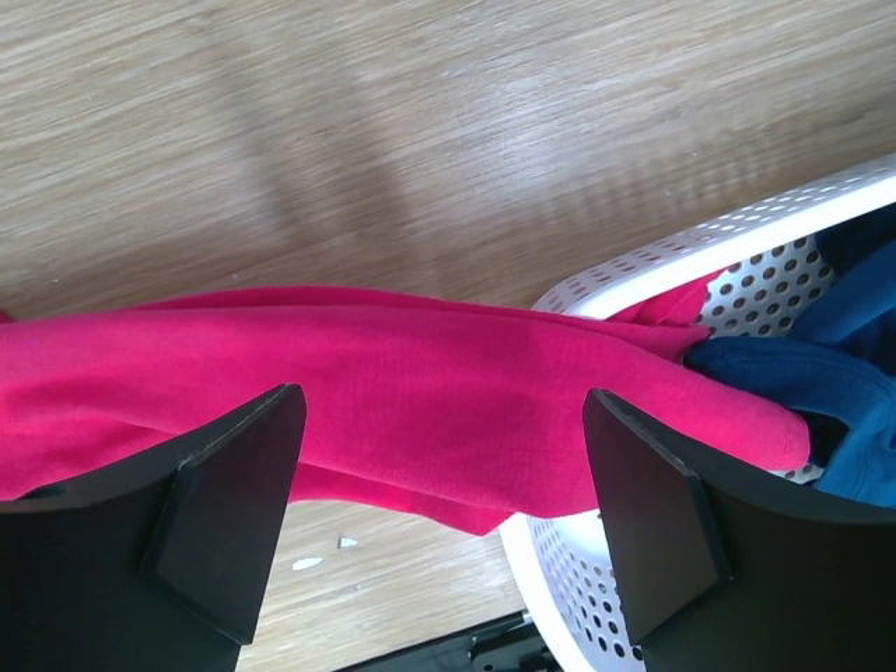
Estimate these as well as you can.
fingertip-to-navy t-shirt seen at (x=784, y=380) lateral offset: right: 15.1 cm
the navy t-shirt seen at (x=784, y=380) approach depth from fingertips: 5.8 cm
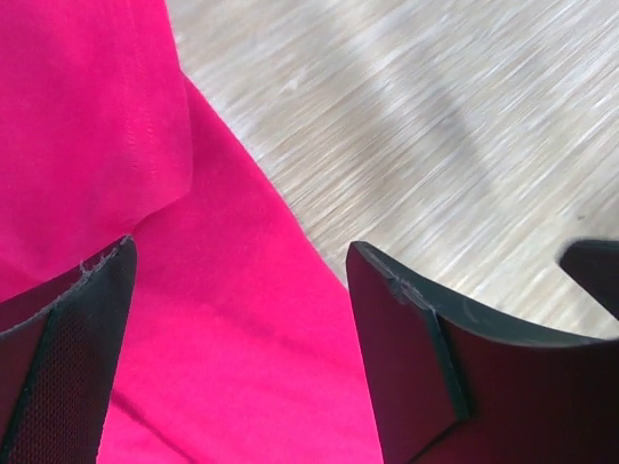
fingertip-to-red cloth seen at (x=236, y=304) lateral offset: left: 0.5 cm
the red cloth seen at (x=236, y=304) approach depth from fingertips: 1.4 cm
